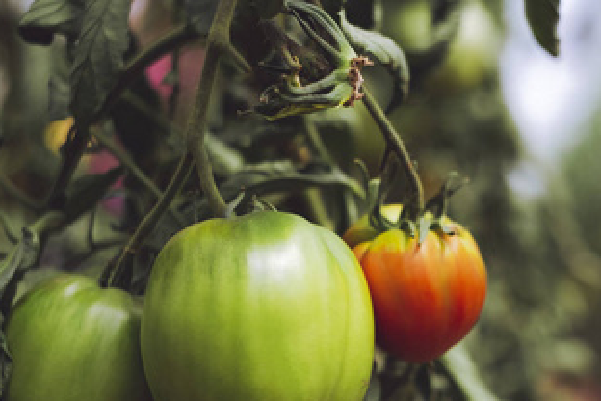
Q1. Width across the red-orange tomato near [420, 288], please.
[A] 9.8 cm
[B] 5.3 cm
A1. [B] 5.3 cm

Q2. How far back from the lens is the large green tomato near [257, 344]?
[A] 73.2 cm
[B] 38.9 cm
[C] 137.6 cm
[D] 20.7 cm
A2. [B] 38.9 cm

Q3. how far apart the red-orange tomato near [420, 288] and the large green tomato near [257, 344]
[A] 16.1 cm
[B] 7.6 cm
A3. [B] 7.6 cm

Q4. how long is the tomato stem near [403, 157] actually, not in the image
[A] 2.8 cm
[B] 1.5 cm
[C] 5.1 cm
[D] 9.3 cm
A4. [C] 5.1 cm

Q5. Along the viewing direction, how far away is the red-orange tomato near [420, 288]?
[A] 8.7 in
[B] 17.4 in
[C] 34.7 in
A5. [B] 17.4 in

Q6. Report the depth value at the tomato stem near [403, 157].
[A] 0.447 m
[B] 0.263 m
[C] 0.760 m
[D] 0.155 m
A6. [A] 0.447 m

